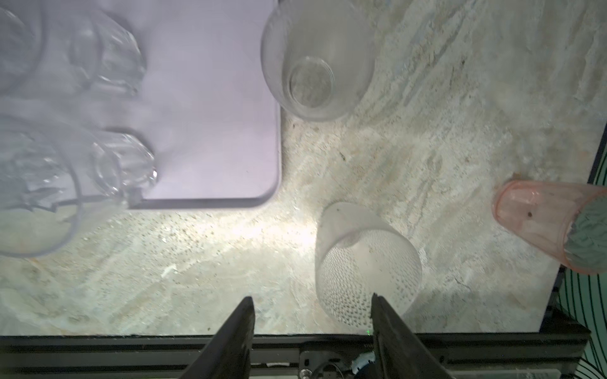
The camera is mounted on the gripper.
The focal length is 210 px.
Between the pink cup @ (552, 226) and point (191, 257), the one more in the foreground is the pink cup @ (552, 226).
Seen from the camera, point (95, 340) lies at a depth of 253 millimeters.
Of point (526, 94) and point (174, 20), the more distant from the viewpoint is point (526, 94).
